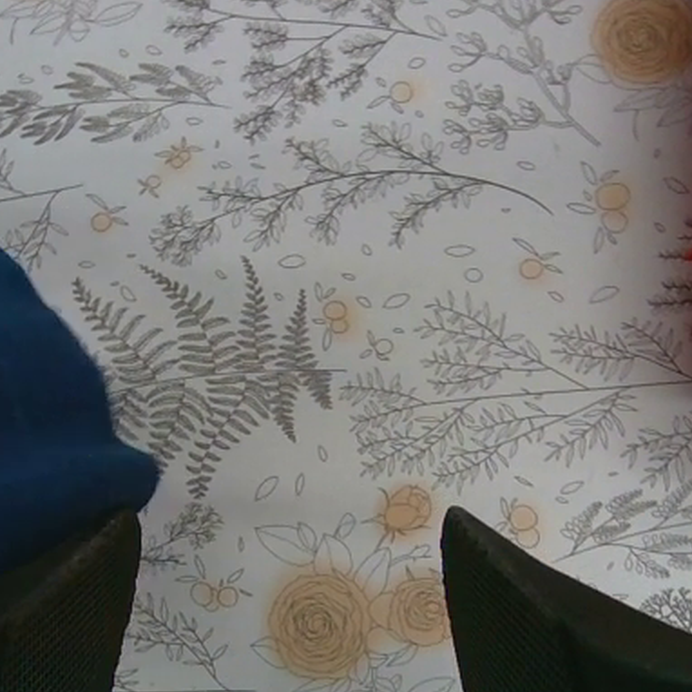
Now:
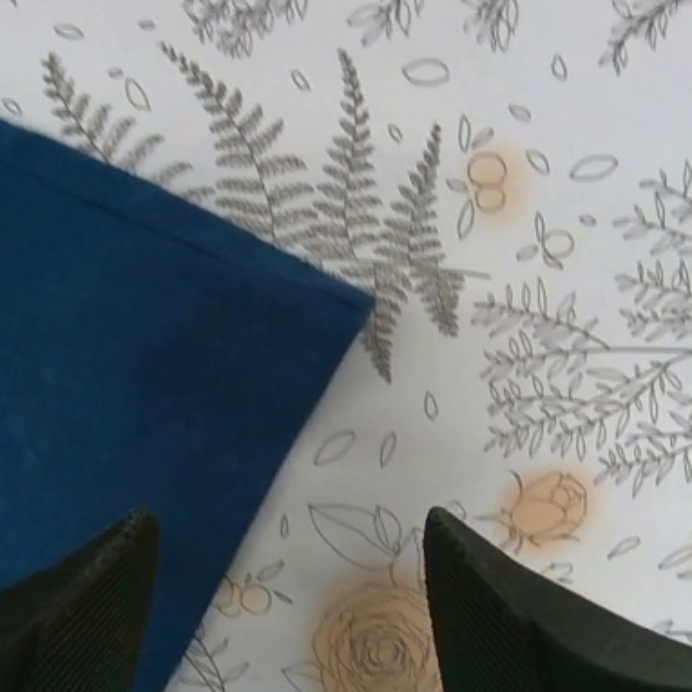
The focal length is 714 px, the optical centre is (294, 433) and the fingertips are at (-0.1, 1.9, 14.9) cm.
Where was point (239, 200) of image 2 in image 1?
[192, 345]
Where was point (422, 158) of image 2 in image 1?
[296, 308]
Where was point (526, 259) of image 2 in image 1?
[366, 358]
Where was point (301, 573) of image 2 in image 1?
[255, 574]
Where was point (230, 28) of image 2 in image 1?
[178, 251]
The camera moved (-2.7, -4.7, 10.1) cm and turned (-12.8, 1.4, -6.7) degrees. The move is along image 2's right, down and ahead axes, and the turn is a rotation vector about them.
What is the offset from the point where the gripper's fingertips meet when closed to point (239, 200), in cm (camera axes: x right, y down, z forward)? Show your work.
In image 1: (192, 345)
Lens distortion: small
Corrected for the turn = (192, 345) rotated by (12.8, -1.4, 6.7) degrees = (189, 162)
Disparity in x = 189 - 239 = -50 px
Pixels from centre = 189 - 294 = -105 px
Depth = (focal length * move right - pixels from centre * move ahead) / disparity = (714 * (-2.7) - (-105) * 10.1) / (-50) = (-1927.8 - (-1060.5)) / (-50) = -867.3 / (-50) = 17.3 cm
Right of the camera = (x - centre x) * depth / focal length = (239 - 294) * 17.3 / 714 = -1.3 cm
Down from the camera = (y - centre y) * depth / focal length = (200 - 433) * 17.3 / 714 = -5.6 cm
Offset = (right, down, depth) - fingertips = (-1.3, -5.6, 17.3) - (-0.1, 1.9, 14.9) = (-1.2, -7.5, 2.4) cm
Between the fingers? no
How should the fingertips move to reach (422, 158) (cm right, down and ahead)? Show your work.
In image 1: (296, 308)
Lens distortion: small
Corrected for the turn = (296, 308) rotated by (12.8, -1.4, 6.7) degrees = (303, 134)
Disparity in x = 303 - 422 = -119 px
Pixels from centre = 303 - 294 = 9 px
Depth = (focal length * move right - pixels from centre * move ahead) / disparity = (714 * (-2.7) - 9 * 10.1) / (-119) = (-1927.8 - 90.9) / (-119) = -2018.7 / (-119) = 17.0 cm
Right of the camera = (x - centre x) * depth / focal length = (422 - 294) * 17.0 / 714 = 3.0 cm
Down from the camera = (y - centre y) * depth / focal length = (158 - 433) * 17.0 / 714 = -6.5 cm
Offset = (right, down, depth) - fingertips = (3.0, -6.5, 17.0) - (-0.1, 1.9, 14.9) = (3.1, -8.4, 2.1) cm
Between the fingers? no
